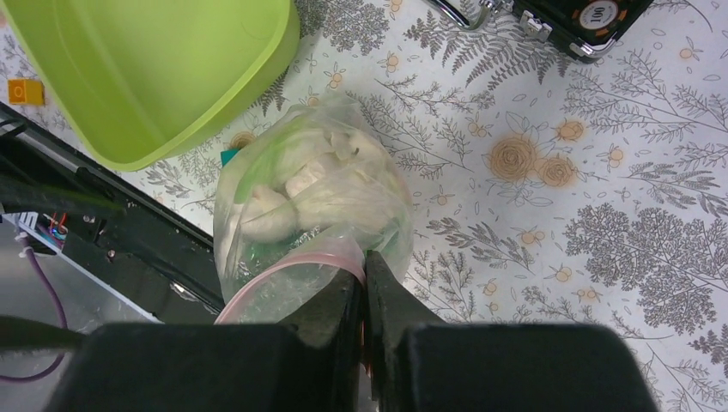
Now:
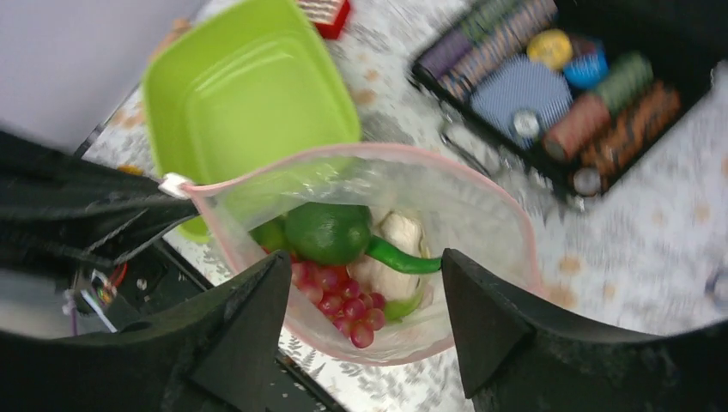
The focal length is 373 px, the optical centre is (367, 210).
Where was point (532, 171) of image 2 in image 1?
[523, 9]
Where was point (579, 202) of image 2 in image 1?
[585, 47]
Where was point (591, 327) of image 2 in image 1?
on the gripper
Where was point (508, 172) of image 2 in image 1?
[492, 14]
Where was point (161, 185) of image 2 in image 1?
moved
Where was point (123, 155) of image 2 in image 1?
[11, 65]
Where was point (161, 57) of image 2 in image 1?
out of view
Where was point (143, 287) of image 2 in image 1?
[92, 220]
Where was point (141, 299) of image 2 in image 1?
[95, 233]
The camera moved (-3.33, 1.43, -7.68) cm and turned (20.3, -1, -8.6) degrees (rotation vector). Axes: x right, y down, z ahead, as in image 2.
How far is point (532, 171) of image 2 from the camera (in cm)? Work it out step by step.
In image 1: (523, 9)
Lens distortion: small
Corrected for the turn = (523, 9) rotated by (-20.3, 1, 8.6) degrees = (531, 179)
Shift in y = 179 − 171 = 8 px, too small to triangulate
Estimated depth ≈ 42.0 cm
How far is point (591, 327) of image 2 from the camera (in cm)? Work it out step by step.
In image 1: it moves with the camera, so can't triangulate
Estimated depth ≈ 7.2 cm
